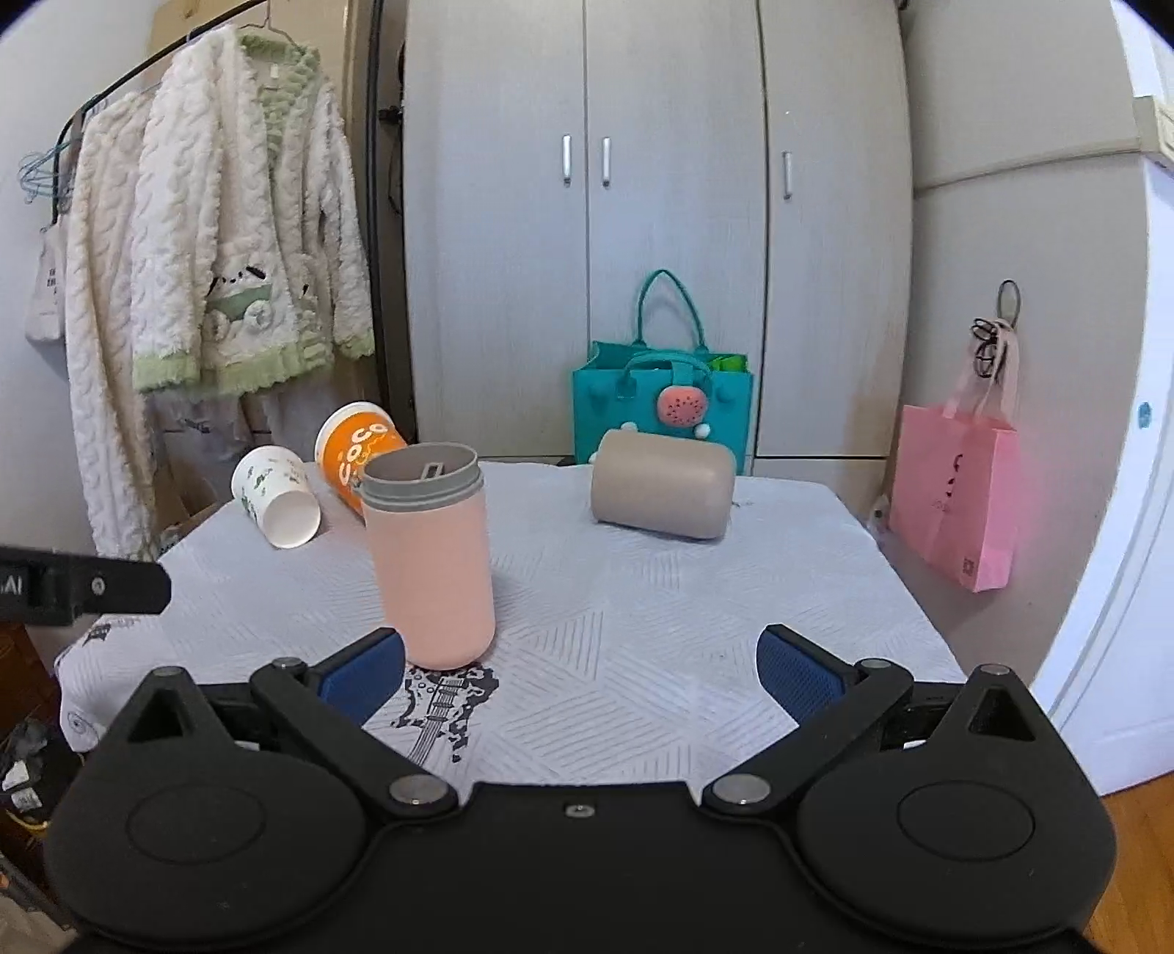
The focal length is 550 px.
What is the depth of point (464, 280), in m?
0.964
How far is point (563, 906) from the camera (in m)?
0.041
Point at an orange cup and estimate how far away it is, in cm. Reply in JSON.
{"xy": [360, 432], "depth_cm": 43.3}
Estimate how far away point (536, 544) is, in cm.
41.6
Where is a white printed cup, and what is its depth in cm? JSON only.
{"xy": [271, 481], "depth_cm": 39.2}
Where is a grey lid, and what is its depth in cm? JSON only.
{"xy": [385, 485], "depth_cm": 23.8}
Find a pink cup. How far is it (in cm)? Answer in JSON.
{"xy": [422, 494], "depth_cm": 23.8}
